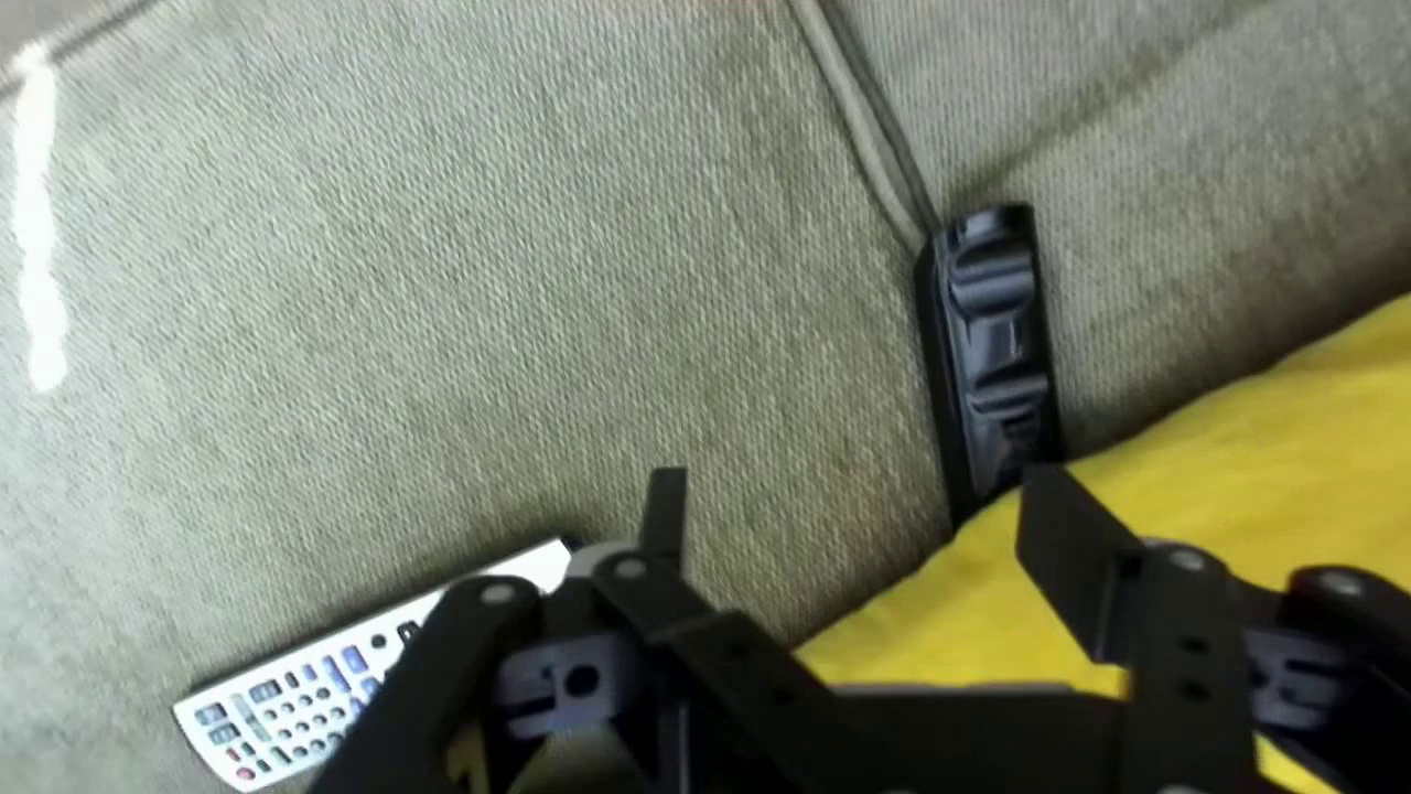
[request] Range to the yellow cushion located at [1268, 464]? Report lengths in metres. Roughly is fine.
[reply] ~0.25m
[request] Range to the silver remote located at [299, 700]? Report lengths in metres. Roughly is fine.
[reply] ~0.33m
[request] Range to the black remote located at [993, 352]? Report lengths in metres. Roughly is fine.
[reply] ~0.29m
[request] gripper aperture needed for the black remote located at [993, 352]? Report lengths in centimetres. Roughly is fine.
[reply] ~4cm
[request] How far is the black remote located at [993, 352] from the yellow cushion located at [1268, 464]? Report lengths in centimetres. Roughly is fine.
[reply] ~9cm
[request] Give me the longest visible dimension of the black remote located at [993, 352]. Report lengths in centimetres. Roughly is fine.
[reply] ~10cm
